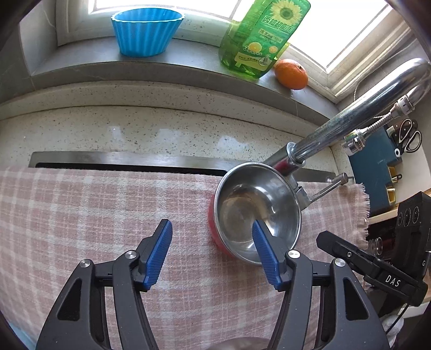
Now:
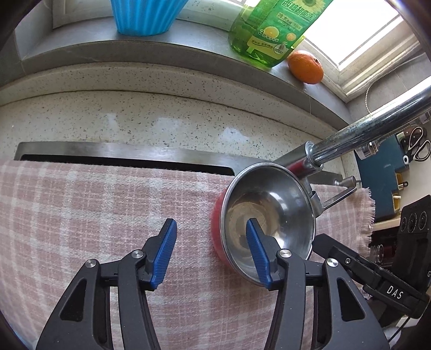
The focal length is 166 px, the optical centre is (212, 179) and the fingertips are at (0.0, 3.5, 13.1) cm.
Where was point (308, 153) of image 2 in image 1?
[289, 152]
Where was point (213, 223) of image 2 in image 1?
[210, 216]
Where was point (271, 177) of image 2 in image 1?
[257, 175]
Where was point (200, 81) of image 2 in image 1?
[195, 95]
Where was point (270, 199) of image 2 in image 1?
[257, 193]
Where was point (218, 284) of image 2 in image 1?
[217, 270]
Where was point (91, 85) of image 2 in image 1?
[99, 100]
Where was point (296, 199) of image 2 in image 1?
[281, 192]
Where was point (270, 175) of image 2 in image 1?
[256, 173]
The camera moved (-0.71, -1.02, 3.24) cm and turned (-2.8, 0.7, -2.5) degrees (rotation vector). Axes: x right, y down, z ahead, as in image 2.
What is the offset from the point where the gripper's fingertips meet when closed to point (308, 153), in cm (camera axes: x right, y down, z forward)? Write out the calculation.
Match in image 1: (289, 152)
Lens distortion: too large to triangulate
Depth ≈ 15.0 cm
Right of the camera ≈ 9.9 cm
Down from the camera ≈ -2.6 cm
From the fingertips = (right, down, depth) - fingertips = (9.9, -2.6, 15.0) - (0.0, 3.5, 13.1) = (9.9, -6.1, 1.9) cm
Between the fingers? no
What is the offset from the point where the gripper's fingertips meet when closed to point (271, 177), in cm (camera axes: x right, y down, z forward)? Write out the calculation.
Match in image 1: (257, 175)
Lens distortion: small
Without the rotation = (257, 175) rotated by (2.8, -0.7, 2.5) degrees = (255, 169)
Disparity in x = 255 - 271 = -16 px
Pixels from centre = 255 - 212 = 43 px
Depth = (focal length · move right - pixels from centre · move ahead) / disparity = (166 · (-0.71) - 43 · 3.24) / (-16) = (-117.86 - 139.32) / (-16) = -257.18 / (-16) = 16.1 cm
Right of the camera ≈ 5.9 cm
Down from the camera ≈ -0.1 cm
From the fingertips = (right, down, depth) - fingertips = (5.9, -0.1, 16.1) - (0.0, 3.5, 13.1) = (5.9, -3.6, 3.0) cm
Between the fingers? no
